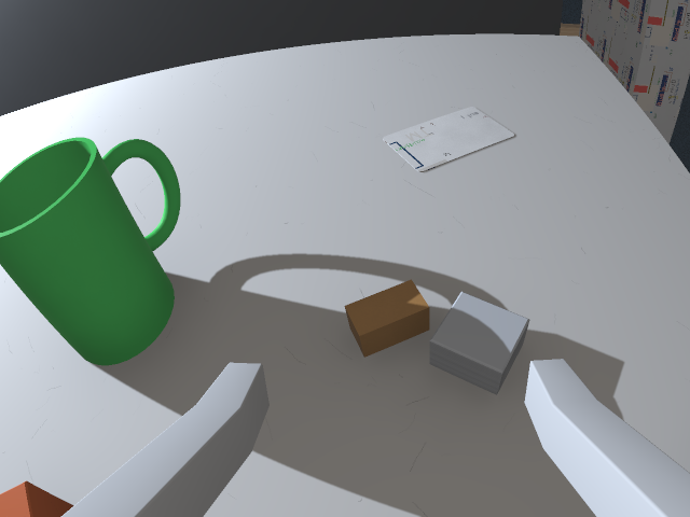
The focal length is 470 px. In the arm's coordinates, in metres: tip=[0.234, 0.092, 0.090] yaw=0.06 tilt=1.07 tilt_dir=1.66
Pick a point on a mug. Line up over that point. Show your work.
Mug: at (84, 246)
Where the gripper would land if lowered straight down: (410, 483)
Offset right in the image ≈ -0.138 m
Offset up in the image ≈ 0.072 m
Image right, in the arm's axes = (cos(yaw), sin(yaw)) = (cos(0.06), sin(0.06)) = (0.998, 0.060)
Image up, in the arm's axes = (-sin(yaw), cos(yaw)) = (-0.060, 0.998)
Move = offset right × image right + offset up × image up = -0.138 × (0.998, 0.060) + 0.072 × (-0.060, 0.998) = (-0.142, 0.064) m
Goal = tip + move = (0.234, 0.092) + (-0.142, 0.064) = (0.092, 0.156) m
Length of the move = √((-0.142)² + 0.064²) = 0.156 m
Lined up before the move (within 0.02 m)? 0.156 ≥ 0.02, so no
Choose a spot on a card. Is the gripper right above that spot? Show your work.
Card: at (446, 138)
Where the gripper would land if lowered straight down: (410, 483)
Offset right in the image ≈ 0.034 m
Offset up in the image ≈ 0.242 m
Image right, in the arm's axes = (cos(yaw), sin(yaw)) = (cos(0.06), sin(0.06)) = (0.998, 0.060)
Image up, in the arm's axes = (-sin(yaw), cos(yaw)) = (-0.060, 0.998)
Move = offset right × image right + offset up × image up = 0.034 × (0.998, 0.060) + 0.242 × (-0.060, 0.998) = (0.019, 0.244) m
Goal = tip + move = (0.234, 0.092) + (0.019, 0.244) = (0.253, 0.336) m
Length of the move = √(0.019² + 0.244²) = 0.245 m
Lined up (within 0.02 m)? 0.245 ≥ 0.02, so no
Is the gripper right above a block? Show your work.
Block: at (478, 341)
Where the gripper would land if lowered straight down: (410, 483)
Offset right in the image ≈ 0.030 m
Offset up in the image ≈ 0.054 m
Image right, in the arm's axes = (cos(yaw), sin(yaw)) = (cos(0.06), sin(0.06)) = (0.998, 0.060)
Image up, in the arm's axes = (-sin(yaw), cos(yaw)) = (-0.060, 0.998)
Move = offset right × image right + offset up × image up = 0.030 × (0.998, 0.060) + 0.054 × (-0.060, 0.998) = (0.027, 0.056) m
Goal = tip + move = (0.234, 0.092) + (0.027, 0.056) = (0.261, 0.148) m
Length of the move = √(0.027² + 0.056²) = 0.062 m
Lined up (within 0.02 m)? 0.062 ≥ 0.02, so no
